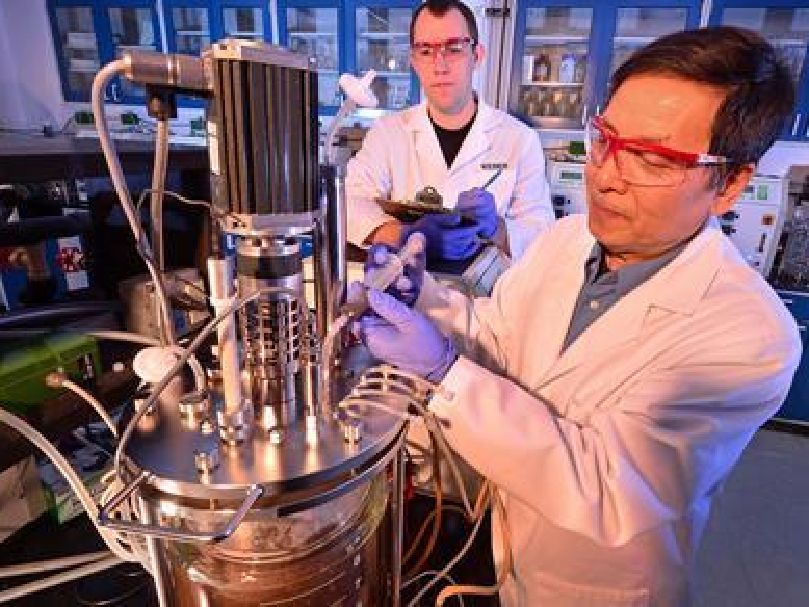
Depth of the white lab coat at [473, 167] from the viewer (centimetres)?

160.2 centimetres

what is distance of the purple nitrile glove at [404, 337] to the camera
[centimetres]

62.6 centimetres

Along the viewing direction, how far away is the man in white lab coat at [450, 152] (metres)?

1.634 metres

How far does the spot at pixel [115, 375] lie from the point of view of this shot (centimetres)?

59.1 centimetres

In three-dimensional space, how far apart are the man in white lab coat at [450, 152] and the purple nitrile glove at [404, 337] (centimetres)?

109.8 centimetres

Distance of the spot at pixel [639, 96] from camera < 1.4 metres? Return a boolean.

true

